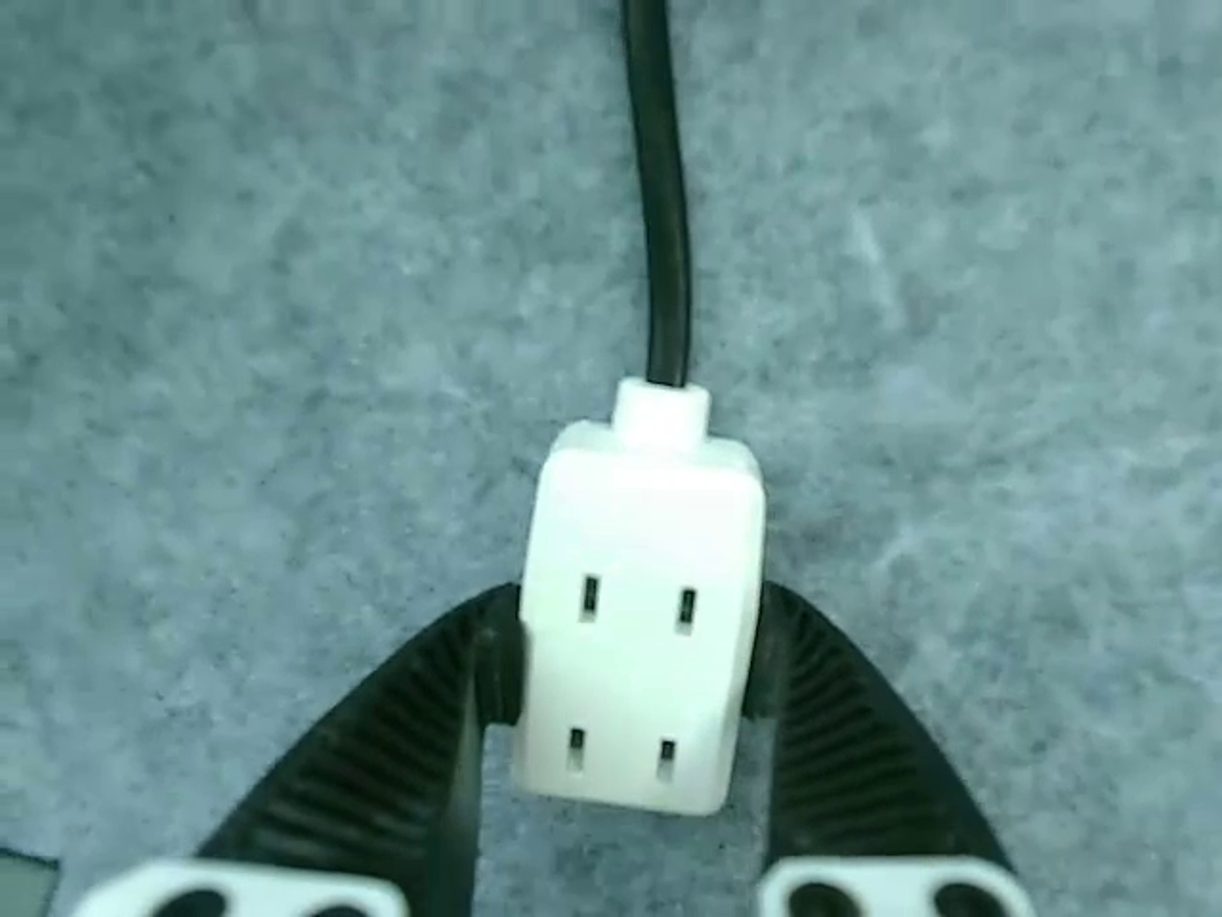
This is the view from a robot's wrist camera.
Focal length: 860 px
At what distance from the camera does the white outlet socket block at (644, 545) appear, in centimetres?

10.7 centimetres

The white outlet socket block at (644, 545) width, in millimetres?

30 millimetres

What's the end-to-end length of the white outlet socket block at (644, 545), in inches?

2.2 inches

